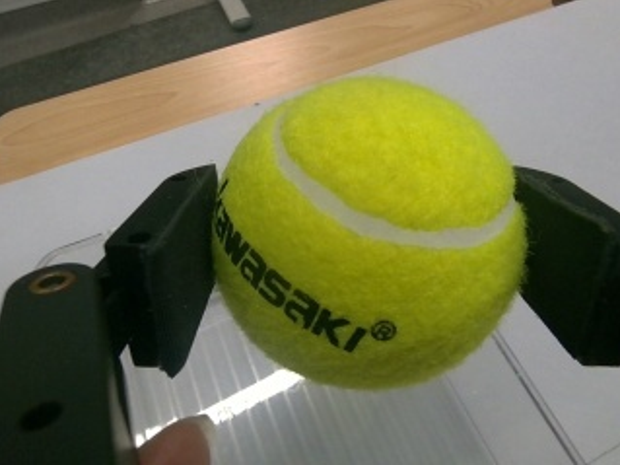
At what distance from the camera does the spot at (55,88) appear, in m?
about 1.308 m
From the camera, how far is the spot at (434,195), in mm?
about 80 mm
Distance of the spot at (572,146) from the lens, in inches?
about 11.5 in
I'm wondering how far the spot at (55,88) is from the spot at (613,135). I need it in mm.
about 1460 mm
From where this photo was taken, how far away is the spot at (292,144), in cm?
about 8.6 cm
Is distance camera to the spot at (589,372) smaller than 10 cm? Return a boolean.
false
